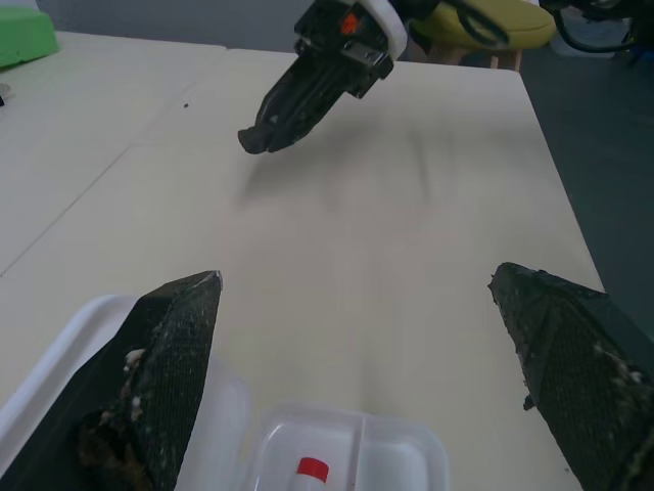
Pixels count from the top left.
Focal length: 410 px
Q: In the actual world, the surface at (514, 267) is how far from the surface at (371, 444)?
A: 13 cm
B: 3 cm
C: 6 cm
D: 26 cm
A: A
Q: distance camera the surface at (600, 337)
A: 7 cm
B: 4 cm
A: A
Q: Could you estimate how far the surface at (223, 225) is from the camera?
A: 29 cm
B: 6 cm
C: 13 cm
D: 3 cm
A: A
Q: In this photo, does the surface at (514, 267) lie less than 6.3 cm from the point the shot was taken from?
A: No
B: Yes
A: A
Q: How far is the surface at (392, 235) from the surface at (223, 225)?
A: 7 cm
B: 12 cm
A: B
